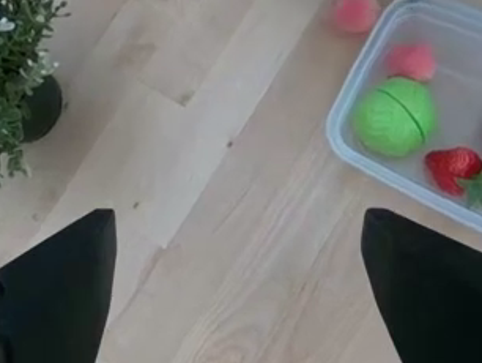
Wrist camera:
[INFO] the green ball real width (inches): 2.2
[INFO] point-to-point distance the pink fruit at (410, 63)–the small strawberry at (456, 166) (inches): 2.9
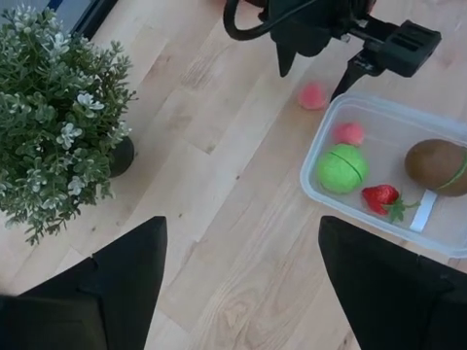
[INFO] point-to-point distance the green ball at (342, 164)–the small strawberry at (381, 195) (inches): 2.0
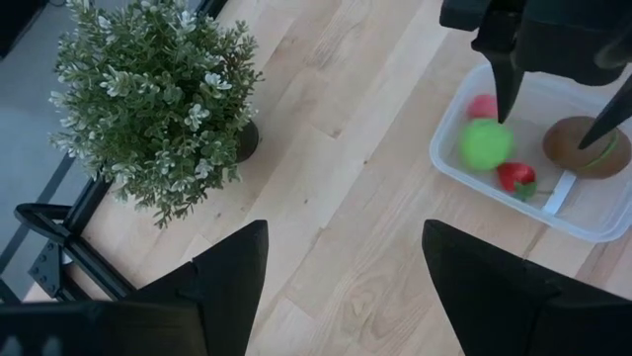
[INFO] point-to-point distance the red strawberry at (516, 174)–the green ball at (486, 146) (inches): 1.6
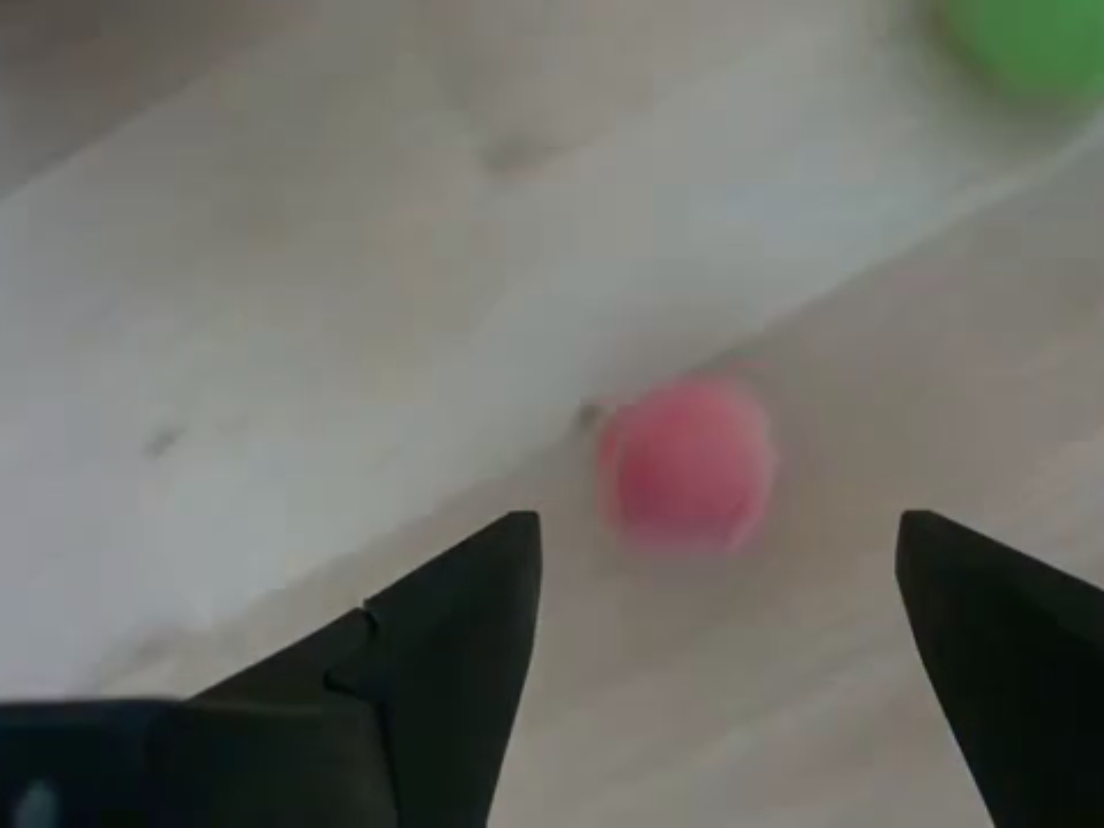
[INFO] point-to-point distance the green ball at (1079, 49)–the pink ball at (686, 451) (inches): 3.5
